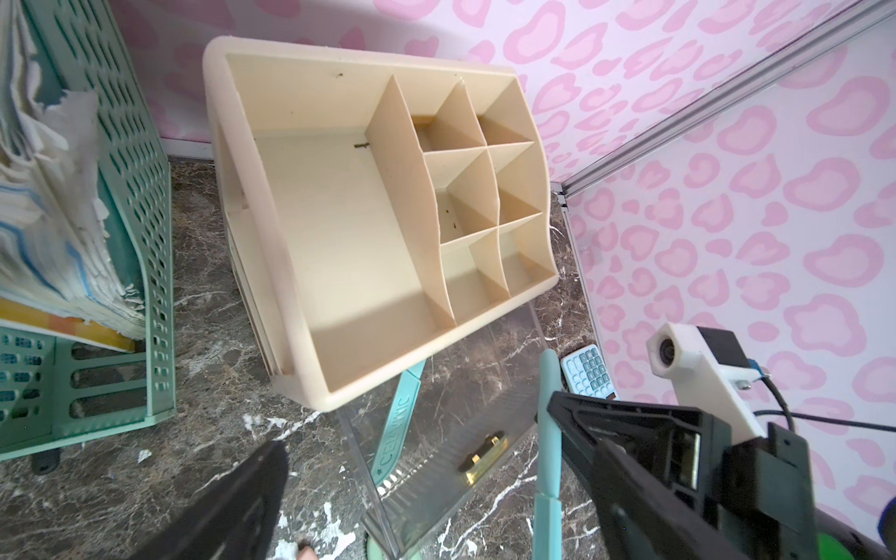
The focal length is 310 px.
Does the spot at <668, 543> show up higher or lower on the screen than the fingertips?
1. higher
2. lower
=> 2.
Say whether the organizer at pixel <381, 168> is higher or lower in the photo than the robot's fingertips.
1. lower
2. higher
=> 2.
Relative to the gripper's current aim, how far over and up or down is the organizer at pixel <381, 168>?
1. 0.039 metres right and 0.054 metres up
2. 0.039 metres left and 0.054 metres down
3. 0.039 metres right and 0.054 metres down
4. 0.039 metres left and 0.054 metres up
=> 4.
